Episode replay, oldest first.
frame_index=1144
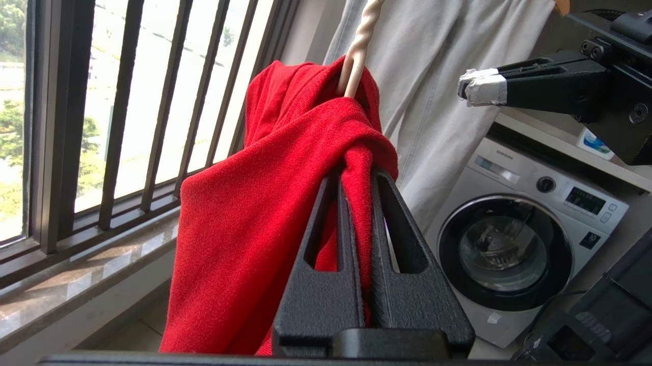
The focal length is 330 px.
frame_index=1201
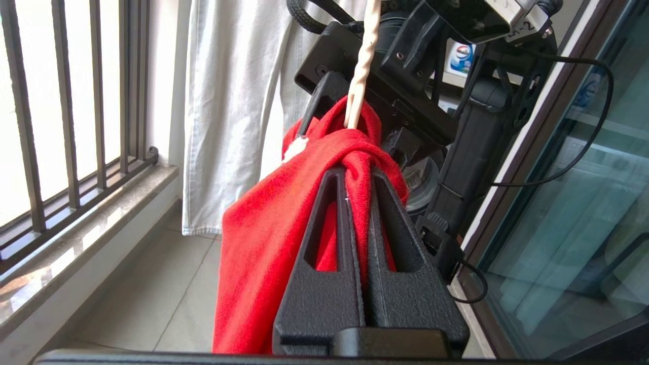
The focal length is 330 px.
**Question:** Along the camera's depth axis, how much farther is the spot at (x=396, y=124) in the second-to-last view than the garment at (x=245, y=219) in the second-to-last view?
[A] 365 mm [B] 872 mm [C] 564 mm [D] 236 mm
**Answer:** [C]

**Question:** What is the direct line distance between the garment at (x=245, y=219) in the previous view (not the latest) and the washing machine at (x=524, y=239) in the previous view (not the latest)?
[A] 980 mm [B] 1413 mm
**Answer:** [B]

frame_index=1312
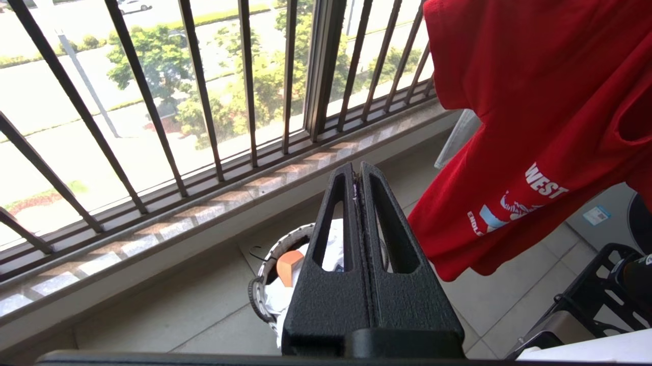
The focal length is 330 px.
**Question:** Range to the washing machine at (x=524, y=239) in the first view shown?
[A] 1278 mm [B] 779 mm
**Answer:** [A]

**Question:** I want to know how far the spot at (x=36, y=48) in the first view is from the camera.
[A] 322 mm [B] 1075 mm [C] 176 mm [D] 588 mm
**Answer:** [D]

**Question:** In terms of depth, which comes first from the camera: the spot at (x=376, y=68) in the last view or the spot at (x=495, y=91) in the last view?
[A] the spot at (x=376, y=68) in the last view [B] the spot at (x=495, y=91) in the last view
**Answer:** [B]

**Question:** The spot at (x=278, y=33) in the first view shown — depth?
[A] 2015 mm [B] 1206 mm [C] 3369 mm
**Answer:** [B]

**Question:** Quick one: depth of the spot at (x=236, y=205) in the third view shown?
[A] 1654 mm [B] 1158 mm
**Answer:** [B]

